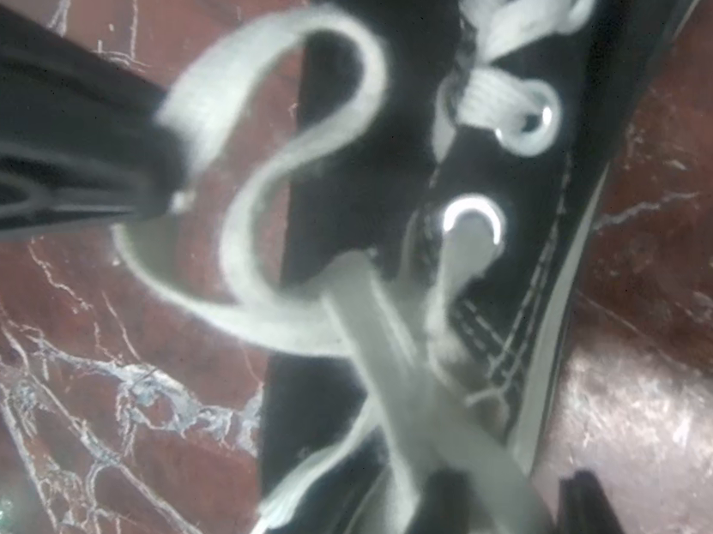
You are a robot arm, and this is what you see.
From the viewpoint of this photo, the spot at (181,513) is 22.7 centimeters away.
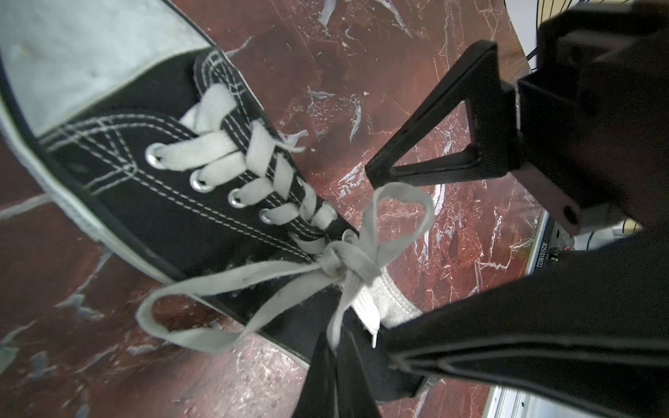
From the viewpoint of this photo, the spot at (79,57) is 8.0 centimeters away.
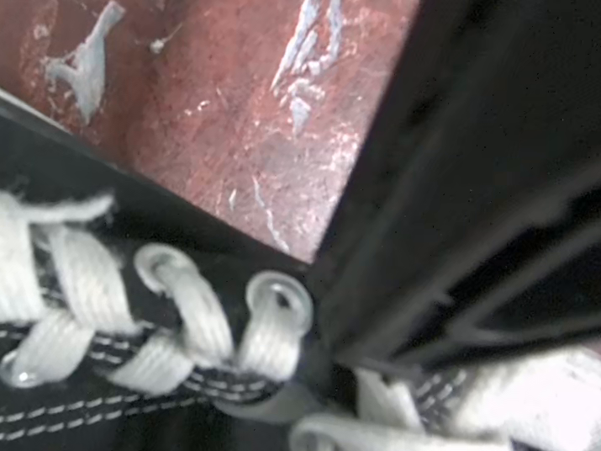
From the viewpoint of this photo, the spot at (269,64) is 13.7 centimeters away.
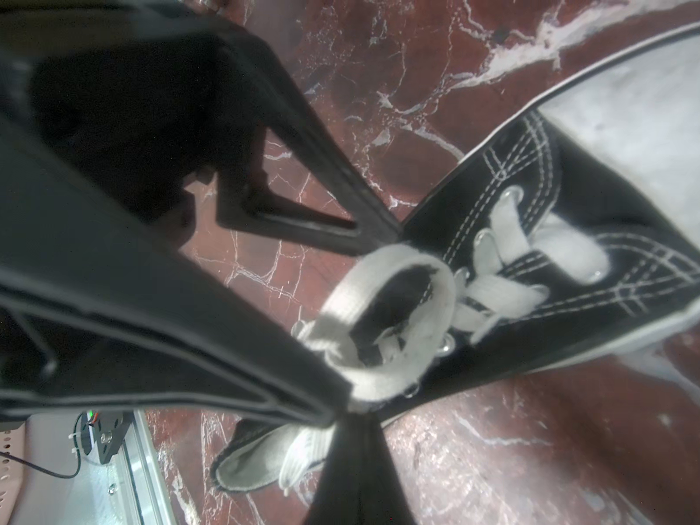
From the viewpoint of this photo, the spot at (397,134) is 18.5 centimeters away.
